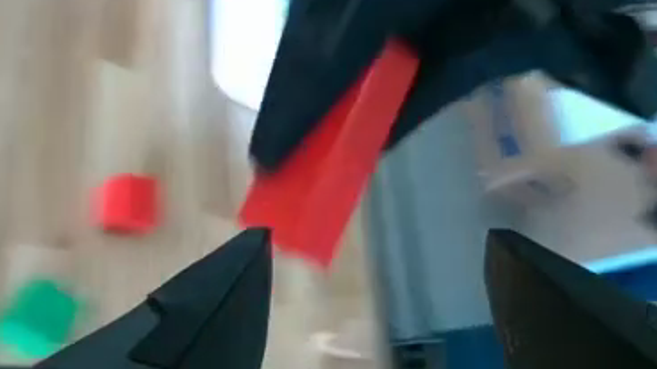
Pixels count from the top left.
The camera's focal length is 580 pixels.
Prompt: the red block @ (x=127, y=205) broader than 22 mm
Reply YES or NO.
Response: YES

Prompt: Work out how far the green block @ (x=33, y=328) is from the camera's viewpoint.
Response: About 29.5 cm

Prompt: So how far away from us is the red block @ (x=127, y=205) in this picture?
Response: About 36.5 cm

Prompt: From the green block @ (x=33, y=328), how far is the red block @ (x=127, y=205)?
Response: About 9.4 cm

